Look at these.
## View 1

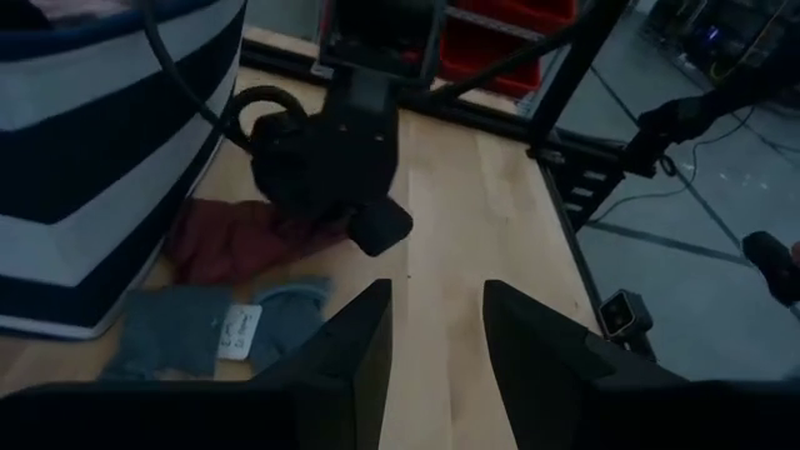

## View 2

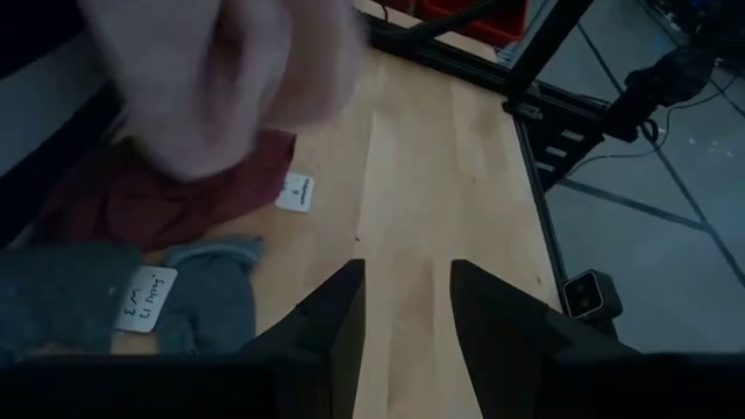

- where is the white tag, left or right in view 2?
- Left.
